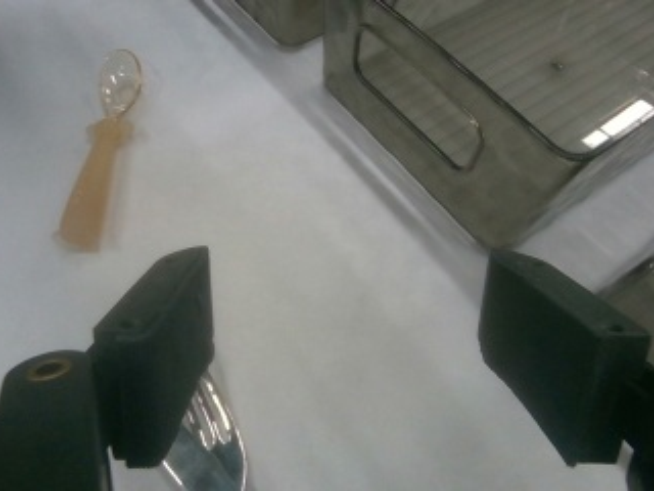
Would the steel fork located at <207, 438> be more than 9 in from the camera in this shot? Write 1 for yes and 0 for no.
0
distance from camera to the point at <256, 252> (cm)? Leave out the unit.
22
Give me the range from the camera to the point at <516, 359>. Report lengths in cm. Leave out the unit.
9
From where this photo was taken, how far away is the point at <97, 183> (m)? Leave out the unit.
0.22
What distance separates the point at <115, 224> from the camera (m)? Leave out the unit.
0.22
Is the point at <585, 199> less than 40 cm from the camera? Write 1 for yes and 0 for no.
1
